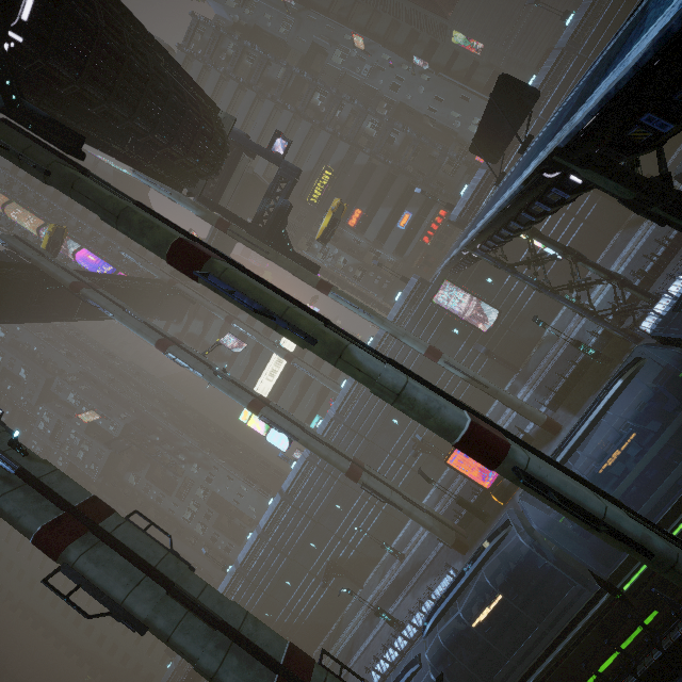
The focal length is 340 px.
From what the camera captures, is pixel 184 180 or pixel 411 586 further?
pixel 411 586

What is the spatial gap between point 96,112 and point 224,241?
106 ft

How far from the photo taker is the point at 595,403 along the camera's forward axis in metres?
12.8

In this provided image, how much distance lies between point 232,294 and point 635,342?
23.7 meters

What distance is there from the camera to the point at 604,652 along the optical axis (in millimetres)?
13031

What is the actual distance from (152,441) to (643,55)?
66478mm

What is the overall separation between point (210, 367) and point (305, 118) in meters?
37.7

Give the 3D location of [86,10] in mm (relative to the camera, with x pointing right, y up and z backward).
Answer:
(-9043, 11773, -12133)

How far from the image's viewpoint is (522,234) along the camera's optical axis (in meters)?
22.7

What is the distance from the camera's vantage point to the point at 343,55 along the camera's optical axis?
46.7 m

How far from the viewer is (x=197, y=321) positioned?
53.2 metres

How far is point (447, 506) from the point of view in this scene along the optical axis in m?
31.5

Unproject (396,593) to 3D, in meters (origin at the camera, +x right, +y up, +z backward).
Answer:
(5.04, -22.73, -30.75)

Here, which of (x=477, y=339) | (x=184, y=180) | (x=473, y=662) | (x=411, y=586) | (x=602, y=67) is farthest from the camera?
(x=477, y=339)

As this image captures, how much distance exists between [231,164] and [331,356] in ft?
85.3

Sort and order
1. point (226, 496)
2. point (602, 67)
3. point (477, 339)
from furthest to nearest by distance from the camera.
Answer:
point (226, 496)
point (477, 339)
point (602, 67)

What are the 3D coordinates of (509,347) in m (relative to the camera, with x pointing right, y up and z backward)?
(17.15, -0.70, -34.62)

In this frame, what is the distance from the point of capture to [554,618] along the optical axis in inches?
495

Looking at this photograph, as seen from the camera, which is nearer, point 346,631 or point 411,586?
point 411,586

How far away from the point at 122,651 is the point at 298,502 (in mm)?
60458

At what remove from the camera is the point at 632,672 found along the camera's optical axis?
10.7 m

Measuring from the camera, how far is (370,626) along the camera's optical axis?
31.8 metres

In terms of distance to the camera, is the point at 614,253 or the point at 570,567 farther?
the point at 614,253
